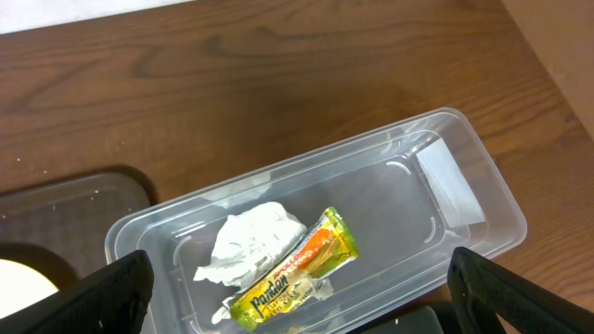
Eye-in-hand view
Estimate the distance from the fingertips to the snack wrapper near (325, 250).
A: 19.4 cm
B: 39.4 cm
A: 19.4 cm
